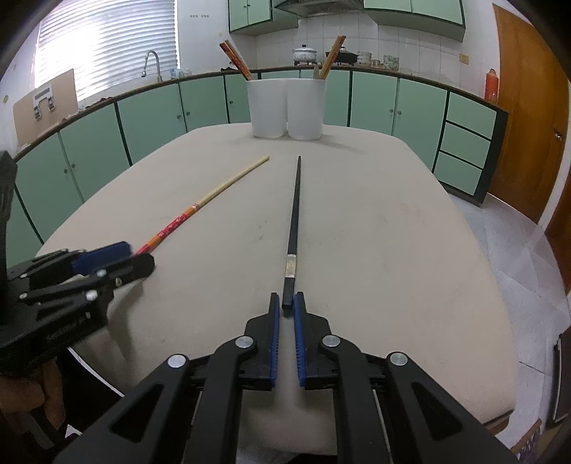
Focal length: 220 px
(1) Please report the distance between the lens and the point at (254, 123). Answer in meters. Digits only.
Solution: 0.389
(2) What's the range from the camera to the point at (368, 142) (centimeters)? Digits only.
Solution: 37.9
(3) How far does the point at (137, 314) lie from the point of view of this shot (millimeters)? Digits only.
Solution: 117
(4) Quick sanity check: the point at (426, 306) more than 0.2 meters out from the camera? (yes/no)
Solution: no
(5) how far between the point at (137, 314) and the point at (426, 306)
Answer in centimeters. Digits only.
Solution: 19.1
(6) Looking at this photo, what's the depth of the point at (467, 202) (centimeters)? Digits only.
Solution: 119.6
